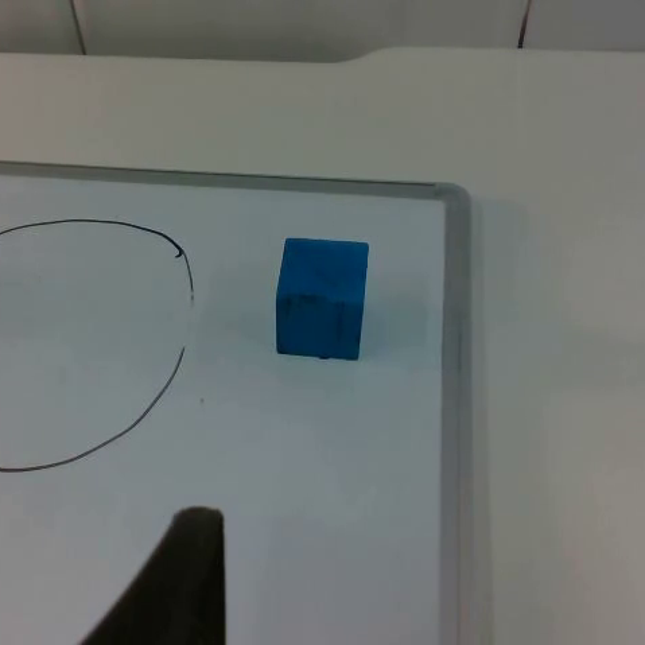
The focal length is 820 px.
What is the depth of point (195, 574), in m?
0.096
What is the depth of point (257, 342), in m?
0.491
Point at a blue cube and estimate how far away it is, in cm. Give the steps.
Pixel: (321, 282)
Opposite edges: (315, 355), (325, 240)
Apparent span = sqrt((325 - 315)^2 + (355 - 240)^2) = 115 px
True span ≈ 6.7 cm
Depth = focal length * true span / apparent span = 820 * 6.7 / 115 = 47.8 cm
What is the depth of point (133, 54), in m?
0.777
